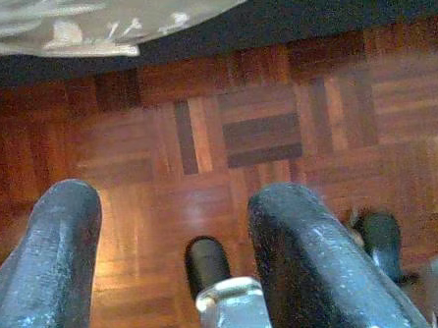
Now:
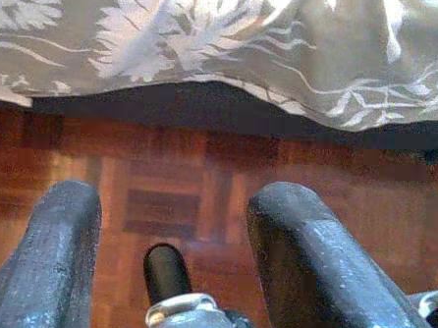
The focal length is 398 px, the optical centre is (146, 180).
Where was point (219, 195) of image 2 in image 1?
[316, 105]
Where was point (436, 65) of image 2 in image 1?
out of view
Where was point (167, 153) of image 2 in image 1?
[251, 77]
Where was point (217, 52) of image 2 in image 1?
out of view
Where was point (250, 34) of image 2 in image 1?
out of view
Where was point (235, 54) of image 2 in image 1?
out of view
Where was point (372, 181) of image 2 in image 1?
out of view
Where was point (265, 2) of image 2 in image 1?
out of view
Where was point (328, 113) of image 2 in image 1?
out of view
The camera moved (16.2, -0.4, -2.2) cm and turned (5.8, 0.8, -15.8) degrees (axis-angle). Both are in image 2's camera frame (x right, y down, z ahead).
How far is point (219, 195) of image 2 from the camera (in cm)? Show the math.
Same point in image 1: (316, 105)
Lens distortion: small
With the camera's turn undone = (316, 105) rotated by (-5.8, -0.8, 15.8) degrees = (317, 193)
Shift in x = 317 − 219 = 98 px
Pixels from centre = 317 − 146 = 171 px
Depth = (focal length × move right − pixels from centre × move ahead) / shift = (398 × 16.2 − 171 × (-2.2)) / 98 = (6447.6 − (-376.2)) / 98 = 6823.8 / 98 = 69.6 cm
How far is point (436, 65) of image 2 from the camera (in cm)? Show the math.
Same point in image 1: out of view, so can't triangulate
Depth ≈ 34.1 cm
